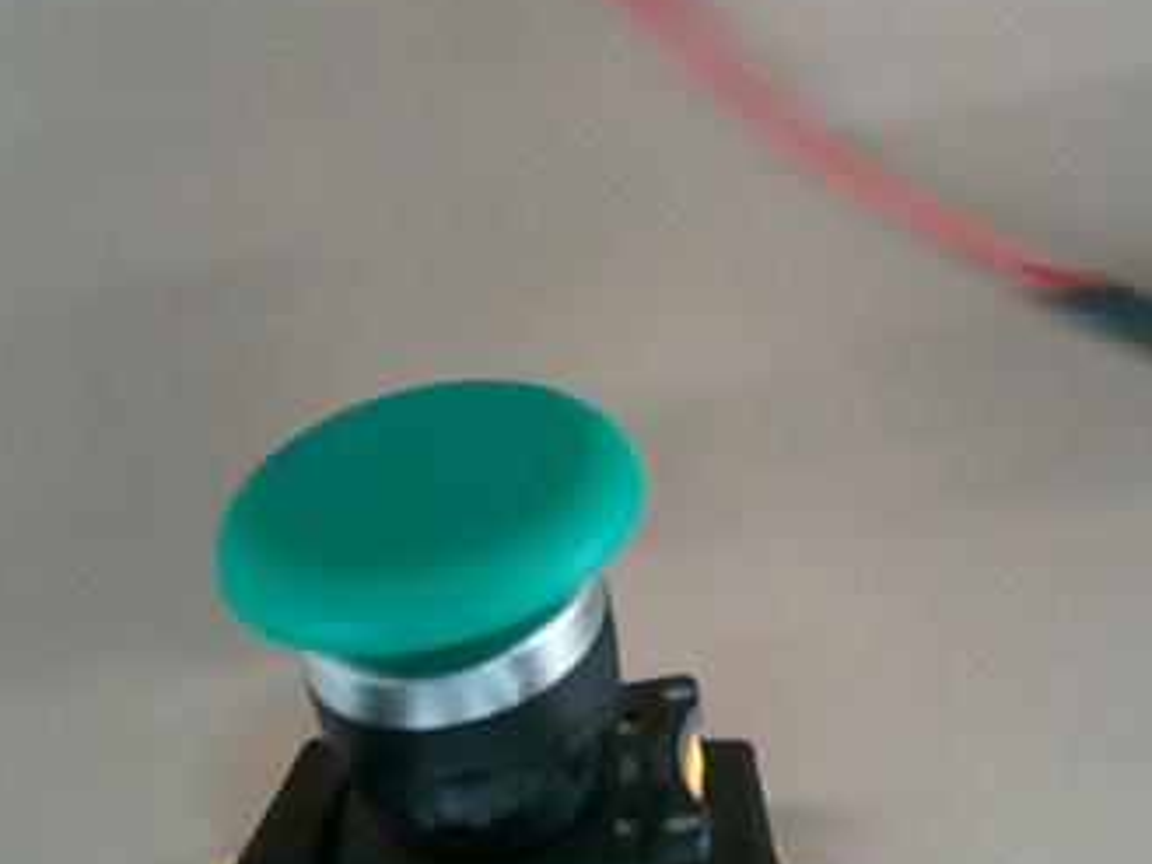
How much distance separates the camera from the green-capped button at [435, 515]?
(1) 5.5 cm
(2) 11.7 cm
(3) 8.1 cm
(2)
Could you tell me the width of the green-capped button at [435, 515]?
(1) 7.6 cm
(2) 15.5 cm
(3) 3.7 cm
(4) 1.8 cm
(3)
